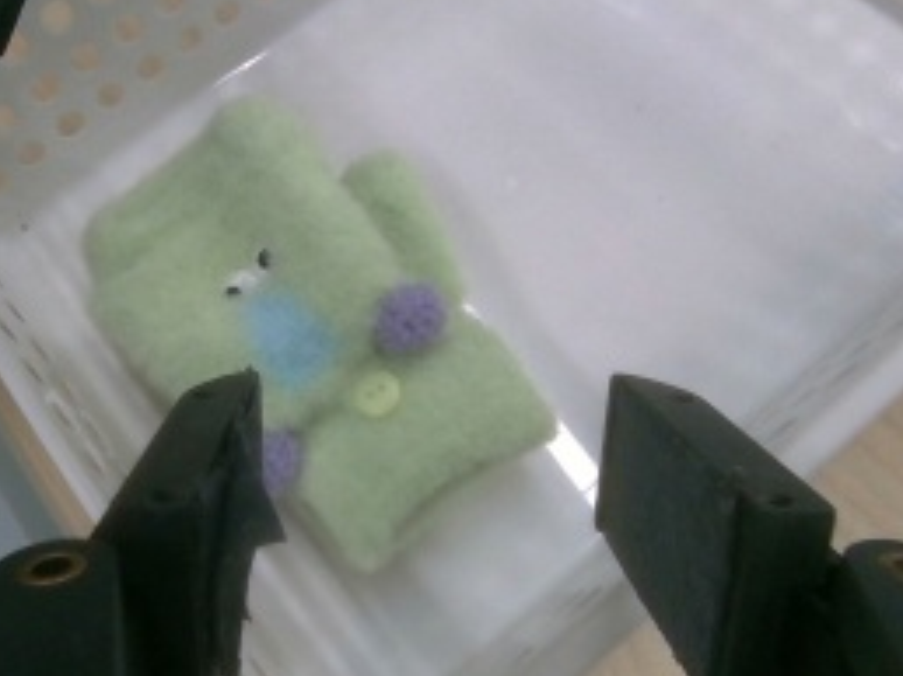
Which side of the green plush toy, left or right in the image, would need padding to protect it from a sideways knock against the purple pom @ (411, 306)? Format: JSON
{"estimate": "right"}

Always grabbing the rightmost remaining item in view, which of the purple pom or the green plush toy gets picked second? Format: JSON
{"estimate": "the green plush toy"}

